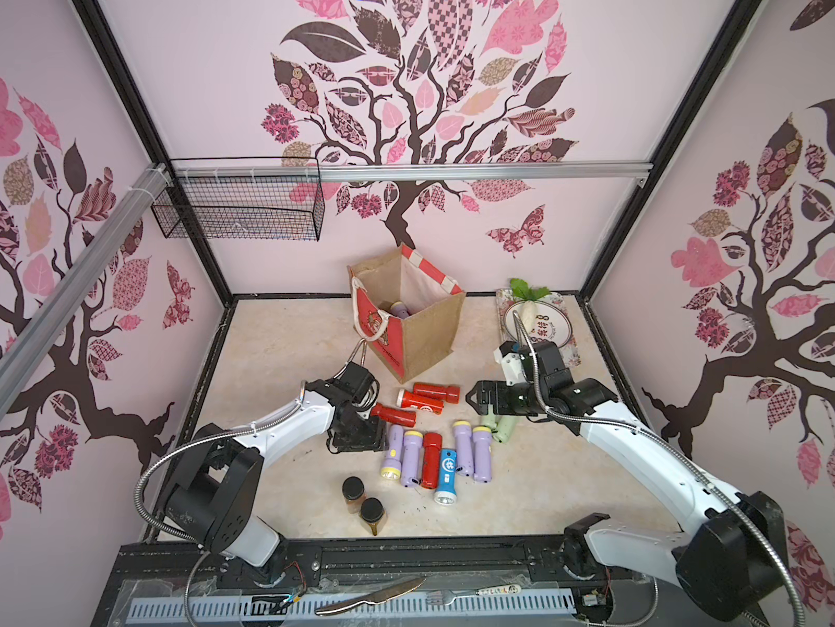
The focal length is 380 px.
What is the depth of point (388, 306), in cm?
115.6
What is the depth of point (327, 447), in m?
0.696
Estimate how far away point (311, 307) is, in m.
1.207
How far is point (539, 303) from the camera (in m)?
1.194
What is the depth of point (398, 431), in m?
0.908
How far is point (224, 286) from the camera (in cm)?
120.1
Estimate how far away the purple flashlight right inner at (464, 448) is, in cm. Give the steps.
Edges: (461, 419), (467, 476)
True size ≈ 12.8 cm
Apparent size = sqrt((467 - 461)^2 + (476 - 419)^2) = 57 px
Depth = focal length * true size / apparent size = 380 * 12.8 / 57 = 85.3 cm
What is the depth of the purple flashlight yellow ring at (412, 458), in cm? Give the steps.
Edges: (412, 430), (412, 485)
True size ≈ 12.2 cm
Apparent size = 485 - 430 = 55 px
Depth = focal length * true size / apparent size = 380 * 12.2 / 55 = 84.3 cm
